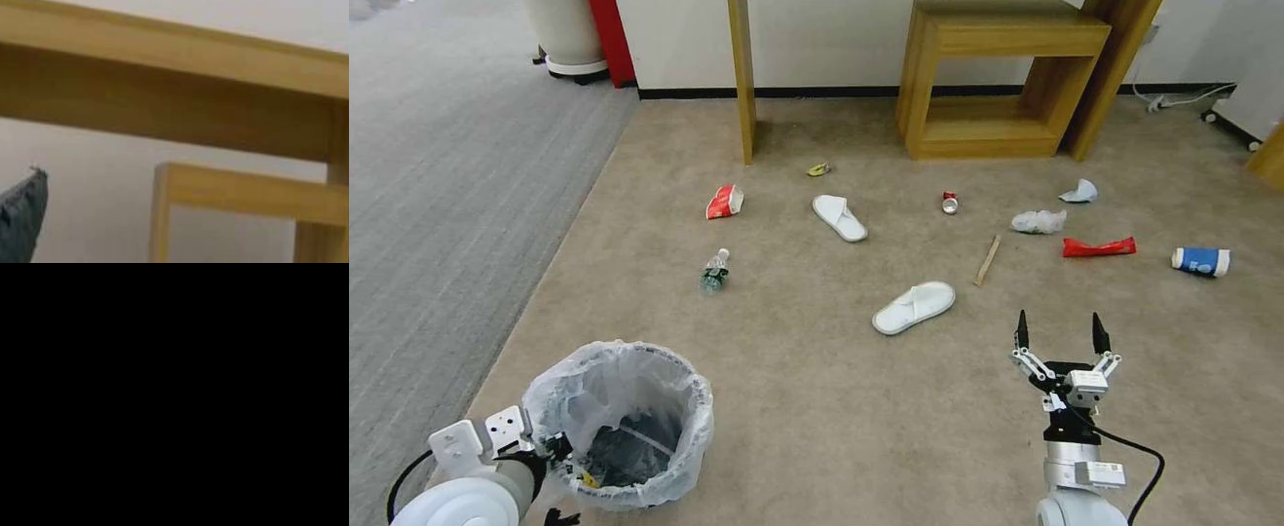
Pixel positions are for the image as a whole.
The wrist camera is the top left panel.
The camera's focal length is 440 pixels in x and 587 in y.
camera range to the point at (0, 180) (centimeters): 177
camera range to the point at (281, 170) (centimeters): 193
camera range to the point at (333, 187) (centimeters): 130
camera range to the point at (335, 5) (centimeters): 199
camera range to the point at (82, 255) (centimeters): 177
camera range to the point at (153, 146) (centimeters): 186
